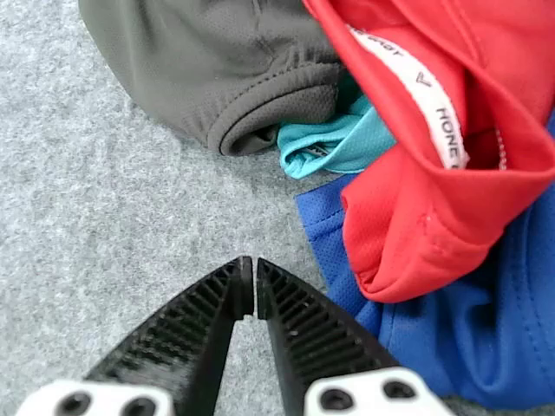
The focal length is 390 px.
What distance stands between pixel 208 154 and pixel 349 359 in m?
0.12

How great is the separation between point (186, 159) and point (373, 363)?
12.6 cm

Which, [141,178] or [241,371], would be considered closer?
[241,371]

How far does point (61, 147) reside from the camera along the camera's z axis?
0.20 meters

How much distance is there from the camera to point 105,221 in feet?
0.60

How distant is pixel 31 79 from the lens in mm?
223

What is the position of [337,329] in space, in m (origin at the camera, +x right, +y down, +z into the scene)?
(0.017, 0.030, 0.095)

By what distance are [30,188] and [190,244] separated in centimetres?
9.5

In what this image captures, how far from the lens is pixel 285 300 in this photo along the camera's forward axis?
0.11 m

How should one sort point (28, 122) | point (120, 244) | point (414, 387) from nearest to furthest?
1. point (414, 387)
2. point (120, 244)
3. point (28, 122)

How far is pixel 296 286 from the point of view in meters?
0.12

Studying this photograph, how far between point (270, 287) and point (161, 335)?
0.04 metres

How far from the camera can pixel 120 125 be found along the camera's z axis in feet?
0.65

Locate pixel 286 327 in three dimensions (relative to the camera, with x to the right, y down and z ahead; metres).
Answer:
(0.005, 0.031, 0.098)

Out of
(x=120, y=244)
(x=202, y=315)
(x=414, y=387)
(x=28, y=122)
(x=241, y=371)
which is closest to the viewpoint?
(x=414, y=387)

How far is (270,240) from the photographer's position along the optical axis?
0.16 meters

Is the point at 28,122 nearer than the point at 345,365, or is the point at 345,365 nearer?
the point at 345,365

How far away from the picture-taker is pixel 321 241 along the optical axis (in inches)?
5.51

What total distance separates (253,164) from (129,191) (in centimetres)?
6.0

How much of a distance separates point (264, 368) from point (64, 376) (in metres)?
0.09

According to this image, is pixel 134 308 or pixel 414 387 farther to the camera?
pixel 134 308

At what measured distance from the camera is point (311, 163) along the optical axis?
0.488 ft

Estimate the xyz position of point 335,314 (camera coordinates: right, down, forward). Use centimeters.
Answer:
(1.7, 2.8, 10.0)
